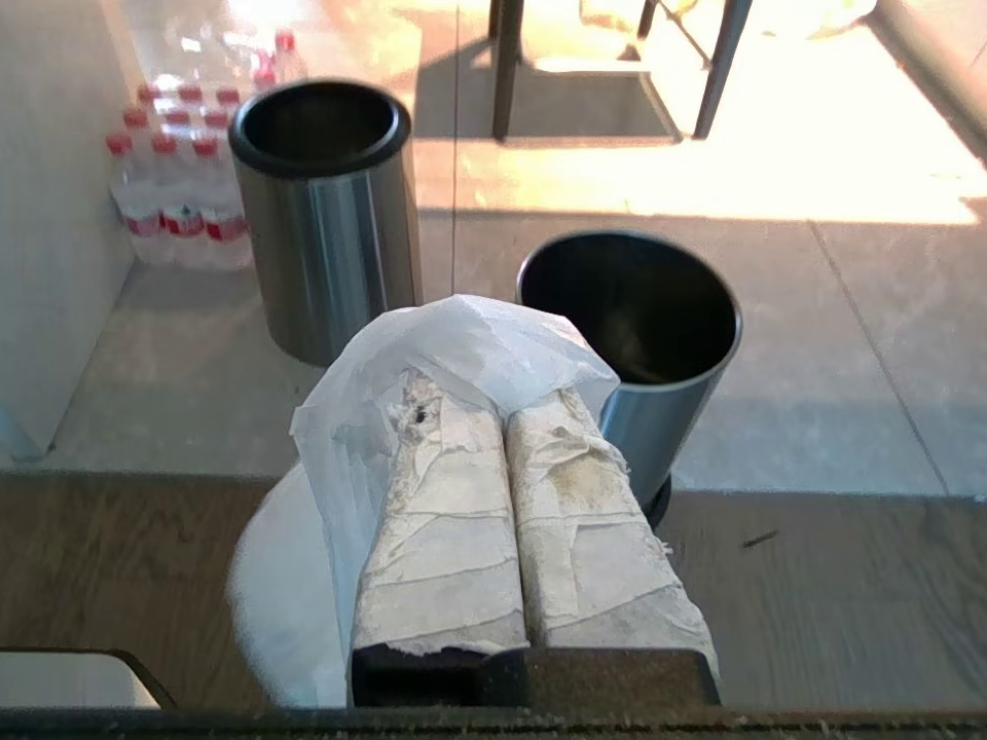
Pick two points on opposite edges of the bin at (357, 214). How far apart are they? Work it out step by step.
Actual size ≈ 20.6 cm
Edges: (252, 236), (415, 202)
Size in the image = √((415 - 252)² + (236 - 202)²) = 167 px
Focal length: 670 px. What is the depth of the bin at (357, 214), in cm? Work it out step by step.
Distance = focal length · actual size / size in the image = 670 · 20.6 / 167 = 82.6 cm
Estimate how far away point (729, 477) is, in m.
0.856
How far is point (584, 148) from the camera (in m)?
1.318
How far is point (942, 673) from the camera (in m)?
0.716
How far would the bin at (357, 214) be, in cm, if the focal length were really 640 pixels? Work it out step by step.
Distance = focal length · actual size / size in the image = 640 · 20.6 / 167 = 78.9 cm
